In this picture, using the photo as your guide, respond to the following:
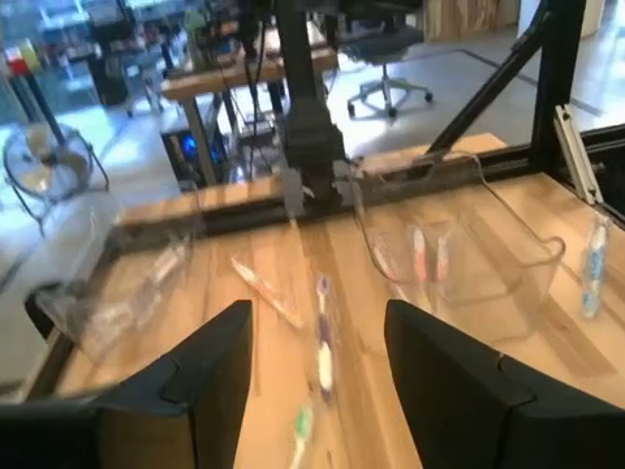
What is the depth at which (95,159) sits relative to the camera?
124.32 inches

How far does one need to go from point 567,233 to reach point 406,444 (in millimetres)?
367

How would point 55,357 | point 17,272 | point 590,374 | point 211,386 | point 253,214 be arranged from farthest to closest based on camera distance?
point 17,272
point 253,214
point 55,357
point 590,374
point 211,386

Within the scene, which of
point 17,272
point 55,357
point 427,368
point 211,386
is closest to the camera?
point 211,386

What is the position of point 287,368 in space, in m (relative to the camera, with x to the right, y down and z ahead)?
(-0.028, 0.145, 0.454)

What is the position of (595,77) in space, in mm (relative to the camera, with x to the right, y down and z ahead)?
(2024, -1124, 3129)

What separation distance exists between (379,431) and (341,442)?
0.115 feet

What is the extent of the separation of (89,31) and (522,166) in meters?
4.00

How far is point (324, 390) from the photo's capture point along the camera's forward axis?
1.390ft

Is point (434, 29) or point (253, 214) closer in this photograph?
point (253, 214)

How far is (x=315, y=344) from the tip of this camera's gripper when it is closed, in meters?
0.38

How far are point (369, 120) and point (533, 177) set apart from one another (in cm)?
271.4

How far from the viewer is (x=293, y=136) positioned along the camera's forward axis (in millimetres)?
617

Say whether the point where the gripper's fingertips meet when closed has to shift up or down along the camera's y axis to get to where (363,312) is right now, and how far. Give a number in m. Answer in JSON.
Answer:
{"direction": "down", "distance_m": 0.072}

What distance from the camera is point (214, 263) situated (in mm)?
637

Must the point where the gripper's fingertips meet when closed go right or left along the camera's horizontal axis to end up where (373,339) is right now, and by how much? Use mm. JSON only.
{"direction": "right", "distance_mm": 63}

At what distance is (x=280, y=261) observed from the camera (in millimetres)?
617

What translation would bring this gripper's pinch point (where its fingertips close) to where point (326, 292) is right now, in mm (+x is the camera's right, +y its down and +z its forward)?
(13, 54, 435)

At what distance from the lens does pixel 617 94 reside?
2.82 metres

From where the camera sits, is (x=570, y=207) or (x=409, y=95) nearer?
(x=570, y=207)

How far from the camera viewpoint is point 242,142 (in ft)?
8.58

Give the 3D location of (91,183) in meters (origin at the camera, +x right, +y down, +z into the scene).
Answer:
(-1.683, -0.392, 3.113)

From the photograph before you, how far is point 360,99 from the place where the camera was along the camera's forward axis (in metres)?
3.57

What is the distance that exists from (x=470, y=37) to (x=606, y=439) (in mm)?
5130

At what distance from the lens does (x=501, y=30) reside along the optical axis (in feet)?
15.45

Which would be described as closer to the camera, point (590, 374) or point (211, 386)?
point (211, 386)

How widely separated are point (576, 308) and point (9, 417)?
53.0 centimetres
